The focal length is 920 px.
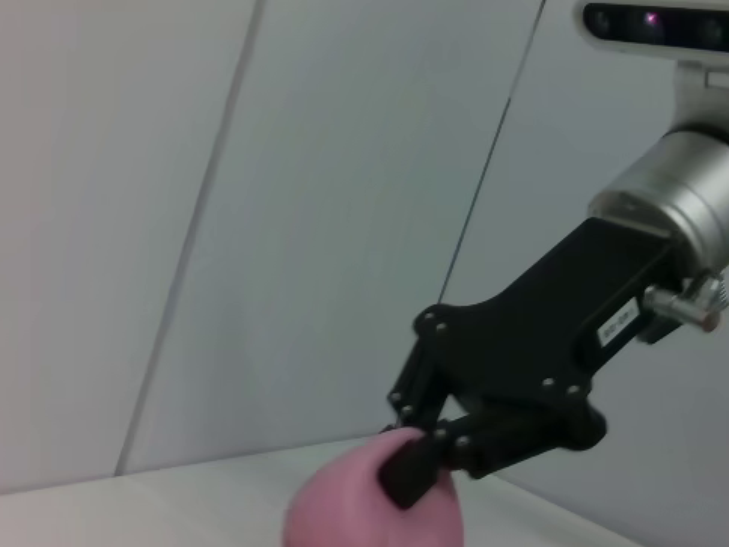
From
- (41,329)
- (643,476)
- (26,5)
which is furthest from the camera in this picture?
(643,476)

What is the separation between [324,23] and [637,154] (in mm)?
357

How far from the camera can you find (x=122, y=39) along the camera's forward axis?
48.6cm

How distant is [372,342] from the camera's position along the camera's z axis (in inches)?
32.74

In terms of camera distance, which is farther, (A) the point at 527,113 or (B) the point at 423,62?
(A) the point at 527,113

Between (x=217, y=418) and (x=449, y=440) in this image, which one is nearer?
(x=449, y=440)

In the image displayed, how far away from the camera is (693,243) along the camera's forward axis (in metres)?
0.324

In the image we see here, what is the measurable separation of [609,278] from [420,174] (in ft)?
1.609

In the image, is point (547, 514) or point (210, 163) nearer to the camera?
point (210, 163)

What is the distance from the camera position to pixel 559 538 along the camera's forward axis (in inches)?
30.14

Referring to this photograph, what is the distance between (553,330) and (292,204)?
37.1 centimetres

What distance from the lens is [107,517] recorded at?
529 mm

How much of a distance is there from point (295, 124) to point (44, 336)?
8.99 inches

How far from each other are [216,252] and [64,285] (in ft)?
0.402

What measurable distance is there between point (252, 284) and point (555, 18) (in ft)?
1.404

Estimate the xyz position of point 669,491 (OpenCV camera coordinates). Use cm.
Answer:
(26.8, 19.3, 82.5)

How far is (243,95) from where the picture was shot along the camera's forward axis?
577 mm

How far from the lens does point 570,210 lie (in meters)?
0.868

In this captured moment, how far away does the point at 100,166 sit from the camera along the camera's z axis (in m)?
0.499

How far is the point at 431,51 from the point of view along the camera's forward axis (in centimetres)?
75.0

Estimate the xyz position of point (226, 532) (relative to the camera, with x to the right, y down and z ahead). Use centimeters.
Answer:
(-8.5, 15.9, 56.1)

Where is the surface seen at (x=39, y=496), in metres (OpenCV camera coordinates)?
(-0.188, 0.129, 0.527)

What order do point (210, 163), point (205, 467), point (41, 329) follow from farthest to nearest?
point (205, 467) > point (210, 163) > point (41, 329)
